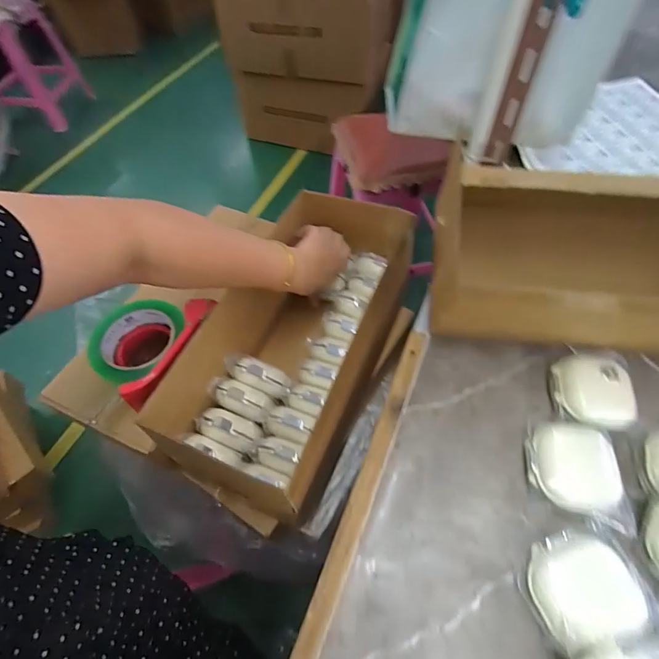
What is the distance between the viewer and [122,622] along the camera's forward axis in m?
0.37

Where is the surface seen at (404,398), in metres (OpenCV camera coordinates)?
(0.077, 0.071, 0.413)

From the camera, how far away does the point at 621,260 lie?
49.2 centimetres

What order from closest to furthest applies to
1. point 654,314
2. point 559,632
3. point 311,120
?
point 559,632
point 654,314
point 311,120

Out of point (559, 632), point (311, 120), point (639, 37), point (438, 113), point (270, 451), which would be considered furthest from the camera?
point (311, 120)

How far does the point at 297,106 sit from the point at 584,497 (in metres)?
1.76

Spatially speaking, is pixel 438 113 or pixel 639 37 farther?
pixel 639 37

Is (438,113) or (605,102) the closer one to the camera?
(438,113)

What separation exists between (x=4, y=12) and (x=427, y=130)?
215.9 centimetres

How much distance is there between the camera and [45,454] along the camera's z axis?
934 millimetres

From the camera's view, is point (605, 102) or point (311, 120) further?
point (311, 120)

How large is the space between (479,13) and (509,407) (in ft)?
1.47

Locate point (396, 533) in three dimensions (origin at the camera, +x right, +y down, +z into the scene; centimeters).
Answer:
(6.0, 18.5, 36.4)

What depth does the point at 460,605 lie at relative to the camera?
0.33 meters

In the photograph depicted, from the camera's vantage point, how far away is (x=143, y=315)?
486 millimetres

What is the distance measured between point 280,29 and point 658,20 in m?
1.11

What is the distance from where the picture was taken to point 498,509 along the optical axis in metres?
0.37

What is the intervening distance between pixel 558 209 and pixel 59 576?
0.62 metres

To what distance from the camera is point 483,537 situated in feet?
1.18

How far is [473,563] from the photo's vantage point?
1.141 ft

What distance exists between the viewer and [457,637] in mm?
319

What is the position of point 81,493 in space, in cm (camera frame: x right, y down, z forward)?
(-54.7, 36.2, 89.0)

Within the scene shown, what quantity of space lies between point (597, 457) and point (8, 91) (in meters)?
2.65
